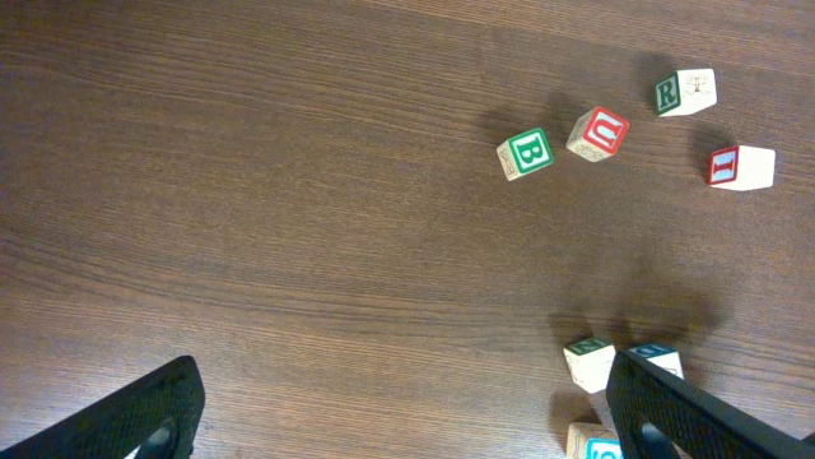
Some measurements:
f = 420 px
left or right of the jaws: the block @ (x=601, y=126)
Right, no doubt.
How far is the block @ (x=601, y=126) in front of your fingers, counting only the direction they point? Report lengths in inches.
It's 10.1 inches.
